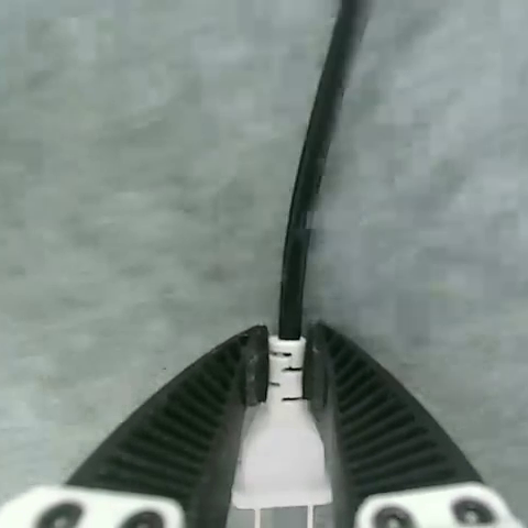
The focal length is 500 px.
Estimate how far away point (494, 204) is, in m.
0.106
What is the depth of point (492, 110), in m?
0.099
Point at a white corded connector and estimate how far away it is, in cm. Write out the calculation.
Pixel: (281, 472)
Edge pixels: (282, 340), (282, 506)
Apparent span = 506 - 340 = 166 px
True span ≈ 3.9 cm
Distance from the camera = focal length × true span / apparent span = 500 × 3.9 / 166 = 11.7 cm
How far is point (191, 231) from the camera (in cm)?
12.0
